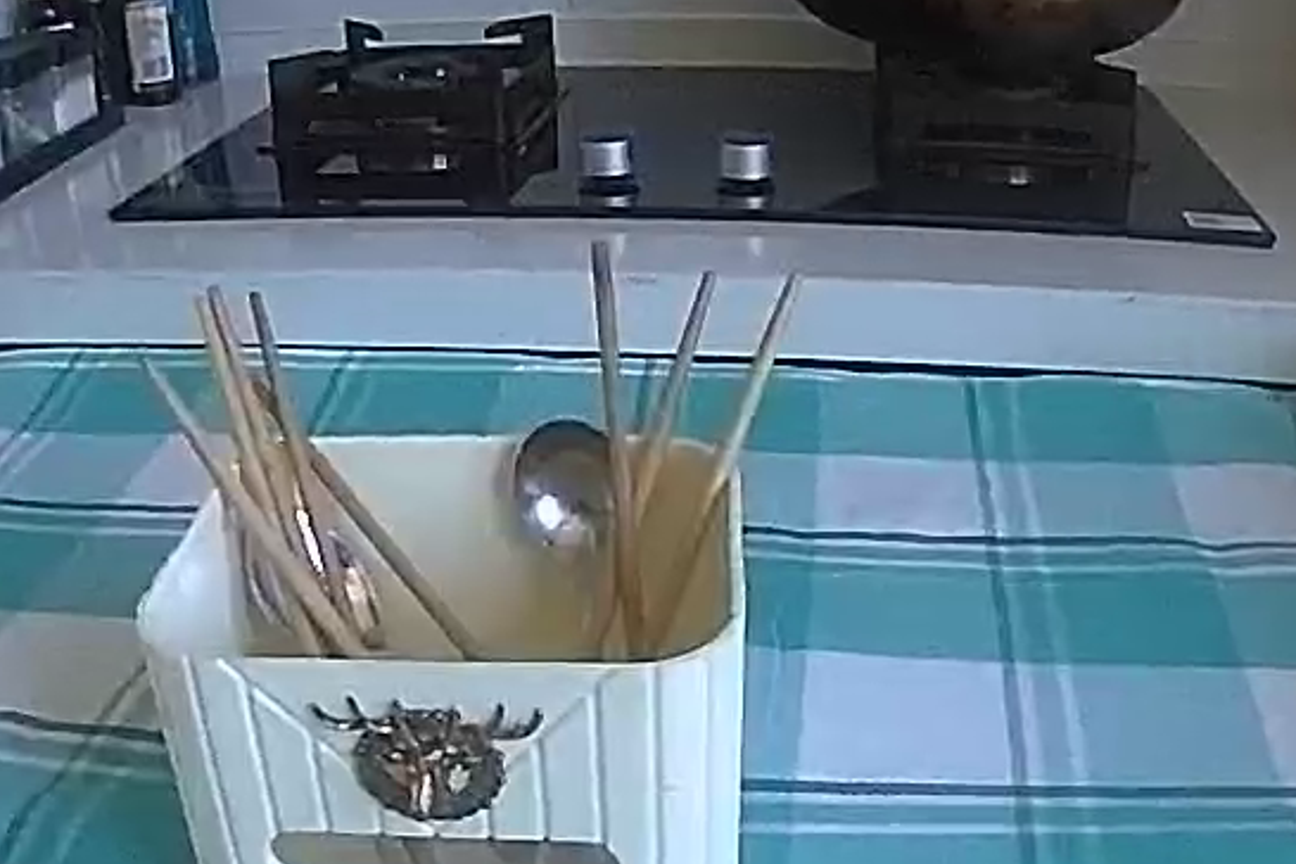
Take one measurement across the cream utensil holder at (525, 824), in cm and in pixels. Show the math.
True size ≈ 15.3 cm
Edge pixels: (157, 707), (738, 725)
Size in pixels = √((738 − 157)² + (725 − 707)²) = 581 px
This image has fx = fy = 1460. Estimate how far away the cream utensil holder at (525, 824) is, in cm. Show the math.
Distance from the camera = focal length × true size / size in pixels = 1460 × 15.3 / 581 = 38.4 cm
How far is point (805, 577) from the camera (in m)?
0.618
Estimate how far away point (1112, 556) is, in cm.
62.1
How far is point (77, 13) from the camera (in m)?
1.194
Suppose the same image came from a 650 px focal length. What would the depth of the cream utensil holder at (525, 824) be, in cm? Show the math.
Distance from the camera = focal length × true size / size in pixels = 650 × 15.3 / 581 = 17.1 cm
